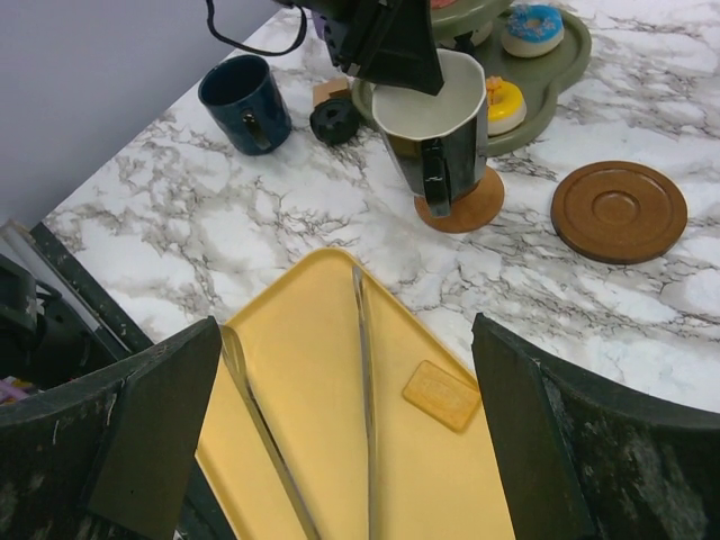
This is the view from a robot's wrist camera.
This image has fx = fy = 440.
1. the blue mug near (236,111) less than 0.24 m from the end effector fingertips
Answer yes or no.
No
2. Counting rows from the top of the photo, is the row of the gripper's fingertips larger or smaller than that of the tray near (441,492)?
Smaller
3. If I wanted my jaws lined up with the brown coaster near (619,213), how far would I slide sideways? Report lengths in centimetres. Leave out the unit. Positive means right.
24
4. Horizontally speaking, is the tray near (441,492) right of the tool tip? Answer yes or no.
Yes
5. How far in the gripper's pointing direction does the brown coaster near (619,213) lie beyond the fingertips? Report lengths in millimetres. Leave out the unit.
215
